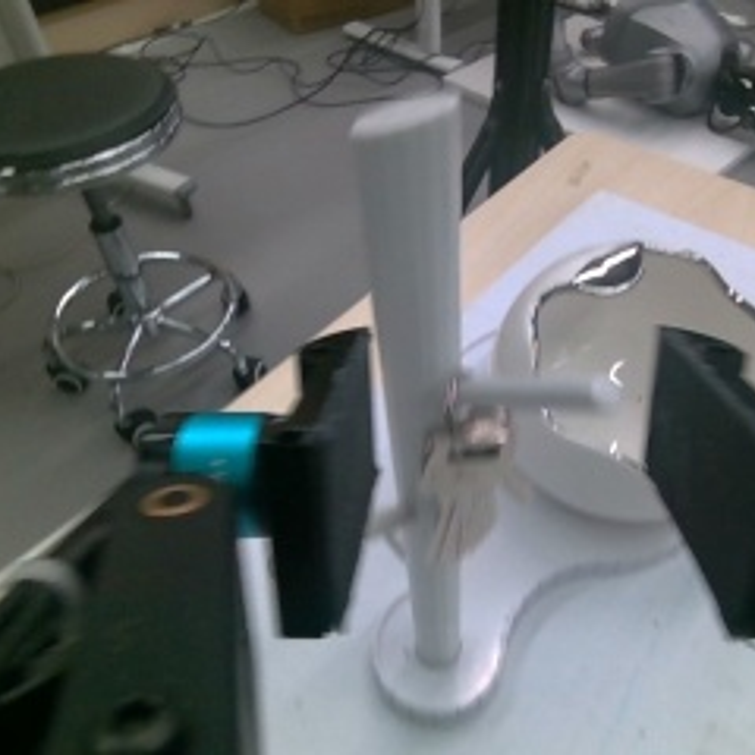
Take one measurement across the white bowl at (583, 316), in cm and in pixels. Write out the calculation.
Physical size: about 13.7 cm
Edges: (526, 476), (716, 275)
Apparent size = sqrt((716 - 526)^2 + (476 - 275)^2) = 277 px
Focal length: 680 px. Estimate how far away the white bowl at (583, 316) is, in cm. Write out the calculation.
Depth = focal length * physical size / apparent size = 680 * 13.7 / 277 = 33.6 cm
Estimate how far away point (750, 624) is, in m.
0.086
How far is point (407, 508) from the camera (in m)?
0.203
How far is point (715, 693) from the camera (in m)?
0.297
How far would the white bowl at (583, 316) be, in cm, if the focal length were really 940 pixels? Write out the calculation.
Depth = focal length * physical size / apparent size = 940 * 13.7 / 277 = 46.5 cm
